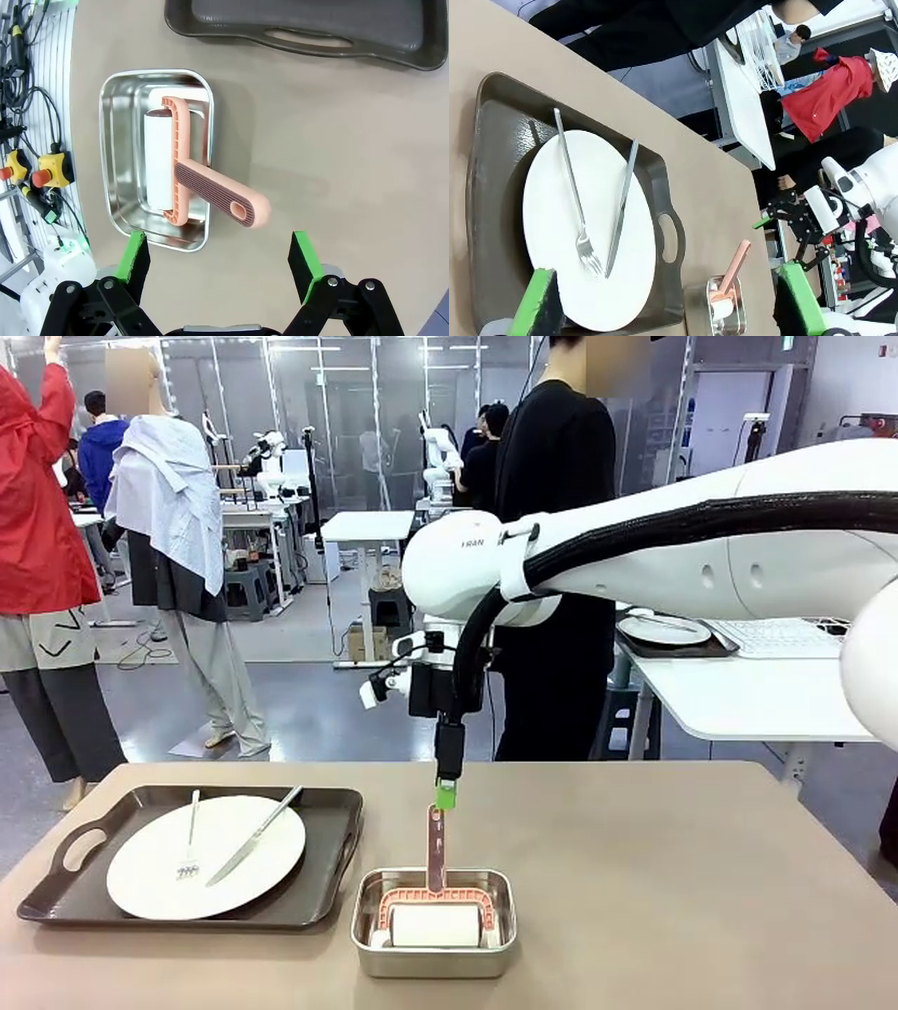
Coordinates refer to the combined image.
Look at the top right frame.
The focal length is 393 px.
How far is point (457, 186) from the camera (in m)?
0.346
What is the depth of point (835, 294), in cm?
332.6
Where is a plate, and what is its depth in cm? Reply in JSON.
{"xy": [551, 228], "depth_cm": 42.3}
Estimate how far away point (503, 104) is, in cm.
41.8
